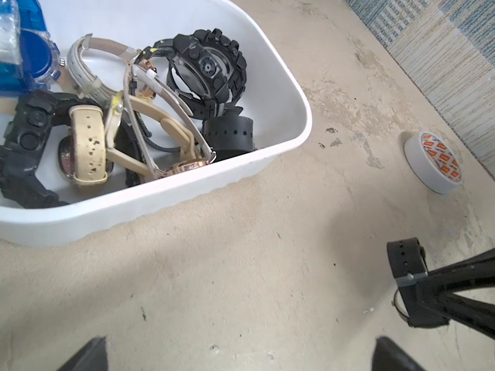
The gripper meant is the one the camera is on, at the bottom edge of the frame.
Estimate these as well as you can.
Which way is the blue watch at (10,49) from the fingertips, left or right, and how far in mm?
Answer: Left by 112 millimetres
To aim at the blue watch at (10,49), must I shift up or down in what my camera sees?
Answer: Up
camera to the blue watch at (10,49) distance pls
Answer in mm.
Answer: 138 millimetres
